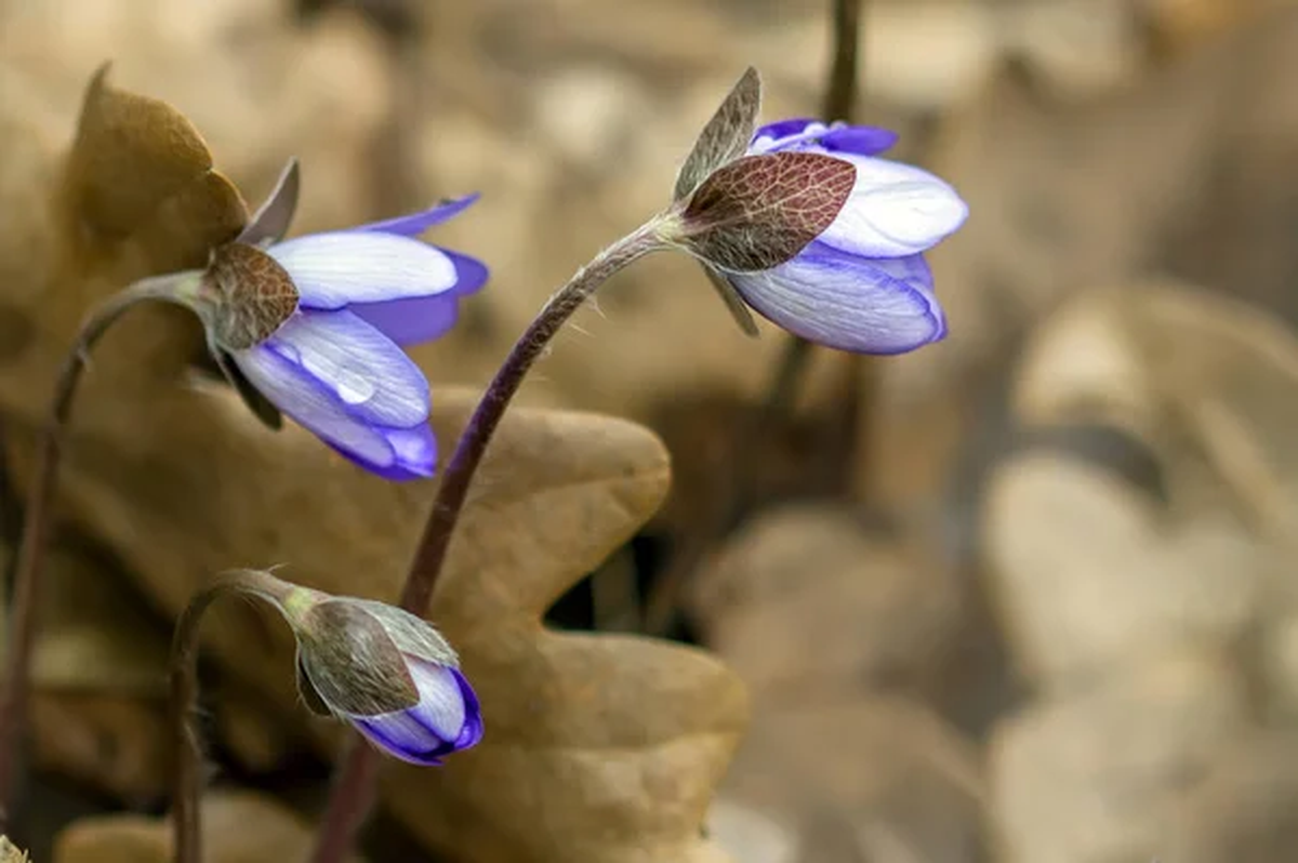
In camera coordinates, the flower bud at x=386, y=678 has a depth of 5.5 inches.
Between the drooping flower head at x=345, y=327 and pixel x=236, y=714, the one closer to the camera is the drooping flower head at x=345, y=327.
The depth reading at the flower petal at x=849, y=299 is 5.7 inches.
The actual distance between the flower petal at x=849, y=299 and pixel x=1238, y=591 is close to 3.5 inches.
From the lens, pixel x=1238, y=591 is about 8.6 inches away.
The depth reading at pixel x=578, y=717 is 6.5 inches.
